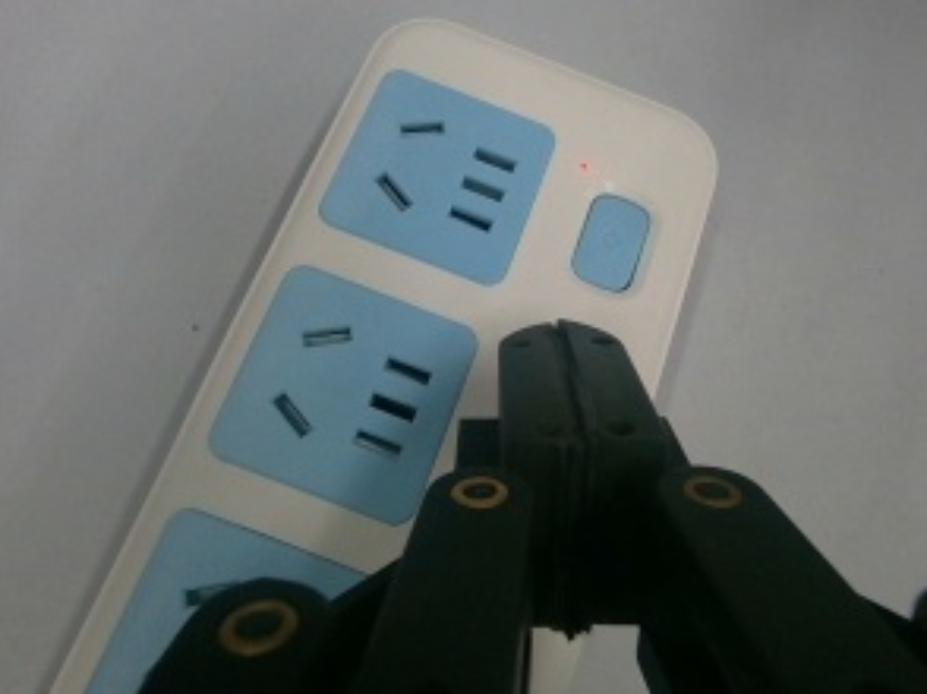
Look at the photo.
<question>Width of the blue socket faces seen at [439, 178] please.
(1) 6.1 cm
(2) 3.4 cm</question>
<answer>2</answer>
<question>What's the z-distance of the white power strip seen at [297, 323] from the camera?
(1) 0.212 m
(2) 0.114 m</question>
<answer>2</answer>
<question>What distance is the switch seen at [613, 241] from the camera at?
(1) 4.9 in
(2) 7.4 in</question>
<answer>1</answer>
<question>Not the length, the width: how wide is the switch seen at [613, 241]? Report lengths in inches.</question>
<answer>0.5 in</answer>
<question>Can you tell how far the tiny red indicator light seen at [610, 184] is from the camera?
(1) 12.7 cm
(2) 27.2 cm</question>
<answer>1</answer>
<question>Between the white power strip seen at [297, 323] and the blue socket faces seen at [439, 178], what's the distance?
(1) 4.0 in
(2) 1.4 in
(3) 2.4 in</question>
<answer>2</answer>
